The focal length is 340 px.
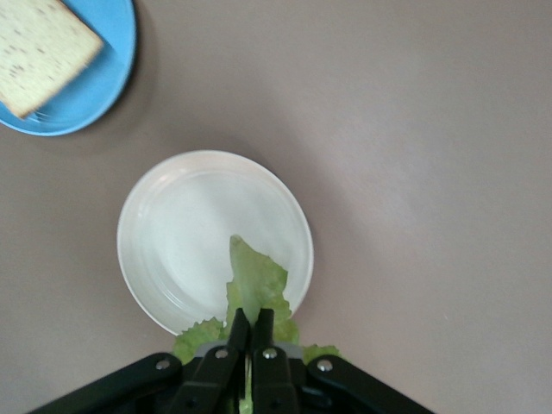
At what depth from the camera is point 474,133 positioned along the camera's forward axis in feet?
1.00

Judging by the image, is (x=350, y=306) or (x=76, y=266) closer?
(x=350, y=306)

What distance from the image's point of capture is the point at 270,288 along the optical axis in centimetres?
16.7

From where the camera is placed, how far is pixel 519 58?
0.29 meters

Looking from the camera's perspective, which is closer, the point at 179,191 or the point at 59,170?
the point at 179,191

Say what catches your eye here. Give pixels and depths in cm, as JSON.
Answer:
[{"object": "leaf", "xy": [254, 290], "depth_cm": 16.4}]

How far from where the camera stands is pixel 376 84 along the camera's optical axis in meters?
0.31

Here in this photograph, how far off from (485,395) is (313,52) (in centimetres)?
38.7

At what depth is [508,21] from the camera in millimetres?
290

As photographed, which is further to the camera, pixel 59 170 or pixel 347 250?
pixel 59 170

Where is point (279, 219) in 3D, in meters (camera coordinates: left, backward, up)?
(-0.002, -0.331, -0.011)

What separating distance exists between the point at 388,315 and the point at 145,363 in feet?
0.94

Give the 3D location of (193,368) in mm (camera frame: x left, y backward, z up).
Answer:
(29, -115, -55)

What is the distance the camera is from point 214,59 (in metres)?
0.32

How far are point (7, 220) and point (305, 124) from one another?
355 millimetres

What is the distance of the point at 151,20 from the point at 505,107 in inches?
13.60

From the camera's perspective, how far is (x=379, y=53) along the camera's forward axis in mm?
306

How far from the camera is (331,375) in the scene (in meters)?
0.10
